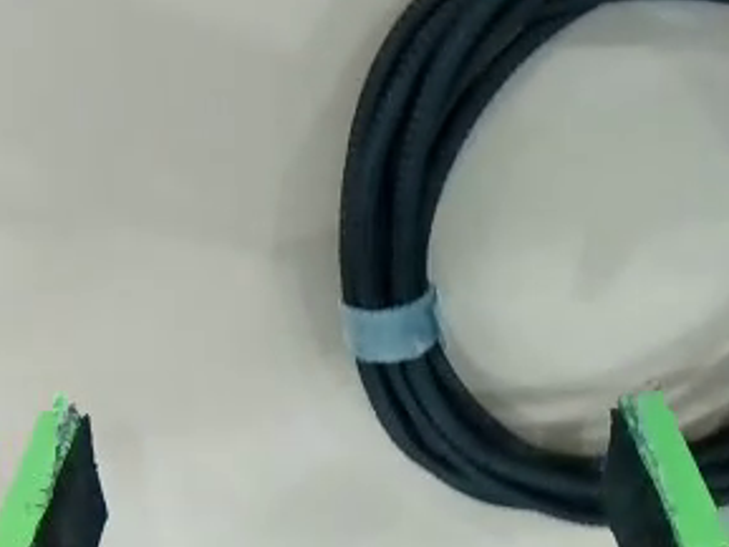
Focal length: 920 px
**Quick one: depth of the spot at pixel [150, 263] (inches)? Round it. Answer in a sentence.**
I'd say 7in.

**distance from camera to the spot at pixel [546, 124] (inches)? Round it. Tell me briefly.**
Somewhere near 7in.

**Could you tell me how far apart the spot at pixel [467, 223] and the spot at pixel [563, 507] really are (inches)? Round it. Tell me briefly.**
About 3in, straight-line.

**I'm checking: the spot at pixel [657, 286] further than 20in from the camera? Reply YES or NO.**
NO

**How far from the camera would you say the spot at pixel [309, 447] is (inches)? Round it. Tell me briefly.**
Roughly 8in from the viewpoint.

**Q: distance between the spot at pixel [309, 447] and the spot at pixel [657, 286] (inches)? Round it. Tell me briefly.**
3in

